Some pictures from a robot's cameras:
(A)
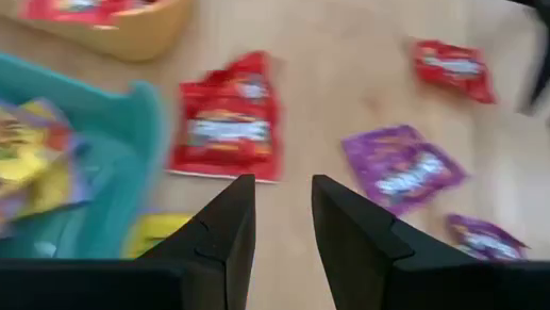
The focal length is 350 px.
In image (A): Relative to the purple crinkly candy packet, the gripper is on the left.
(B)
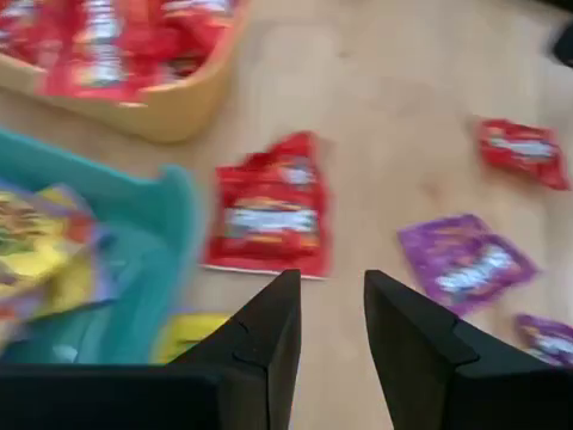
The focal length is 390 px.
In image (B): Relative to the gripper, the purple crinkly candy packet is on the right.
